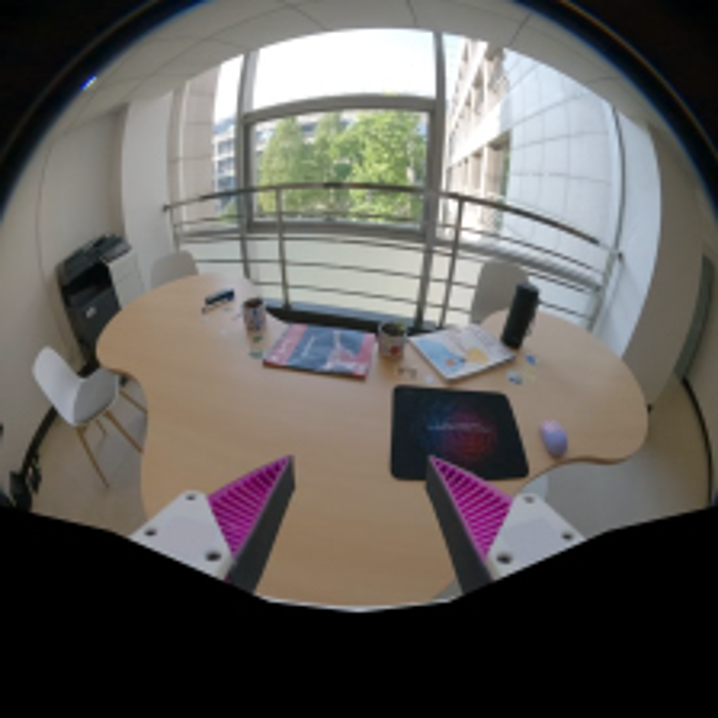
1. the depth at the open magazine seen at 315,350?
77.6 centimetres
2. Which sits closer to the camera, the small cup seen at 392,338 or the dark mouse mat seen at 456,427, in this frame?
the dark mouse mat
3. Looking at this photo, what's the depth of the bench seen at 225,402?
61.1 centimetres
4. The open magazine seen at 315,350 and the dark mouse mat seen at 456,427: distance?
42.6 centimetres
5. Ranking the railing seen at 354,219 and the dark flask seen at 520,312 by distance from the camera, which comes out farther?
the railing
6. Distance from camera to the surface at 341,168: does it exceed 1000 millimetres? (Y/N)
Y
